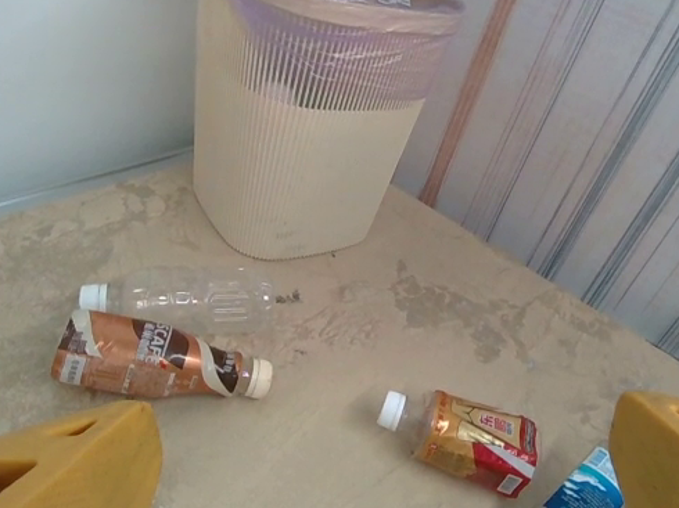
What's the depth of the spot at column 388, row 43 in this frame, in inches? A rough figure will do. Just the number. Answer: 19
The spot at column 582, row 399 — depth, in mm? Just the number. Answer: 570
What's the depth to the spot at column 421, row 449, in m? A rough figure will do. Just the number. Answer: 0.44
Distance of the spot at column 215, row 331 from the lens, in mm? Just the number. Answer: 515
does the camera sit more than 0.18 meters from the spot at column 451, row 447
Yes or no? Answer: yes
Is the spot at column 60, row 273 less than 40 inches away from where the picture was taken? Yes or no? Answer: yes
